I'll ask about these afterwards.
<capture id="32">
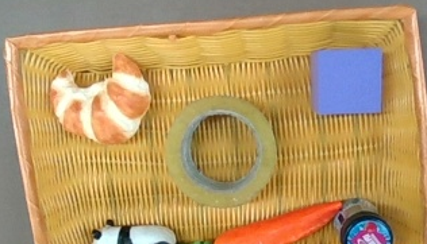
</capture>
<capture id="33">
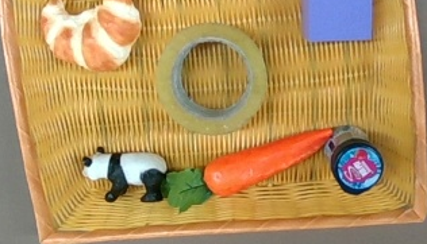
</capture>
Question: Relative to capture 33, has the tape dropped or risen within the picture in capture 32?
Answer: Dropped.

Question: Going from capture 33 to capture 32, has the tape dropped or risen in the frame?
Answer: Dropped.

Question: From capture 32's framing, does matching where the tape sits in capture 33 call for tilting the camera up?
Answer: No.

